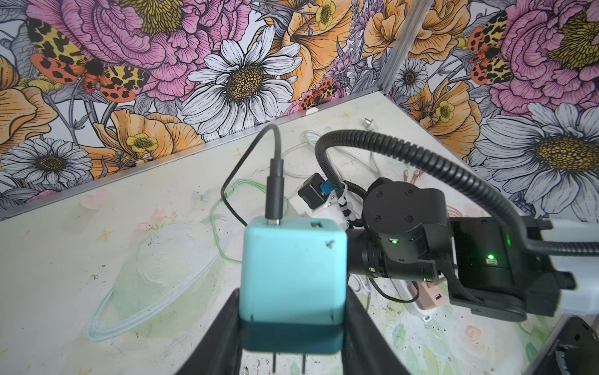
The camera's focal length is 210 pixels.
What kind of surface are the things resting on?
A pale, whitish tabletop with faint floral patterns
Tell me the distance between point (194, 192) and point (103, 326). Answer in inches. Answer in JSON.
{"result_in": 10.5}
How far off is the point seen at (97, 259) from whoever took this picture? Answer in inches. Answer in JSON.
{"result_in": 16.0}
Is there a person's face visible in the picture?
No, there isn't.
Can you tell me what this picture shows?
A light-blue block-shaped object with a black cable sits in front of dark gripper fingers, with a black robotic arm and some thin tubing on a pale surface behind it, backed by colorful floral panels.
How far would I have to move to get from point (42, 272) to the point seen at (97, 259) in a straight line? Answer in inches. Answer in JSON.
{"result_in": 3.4}
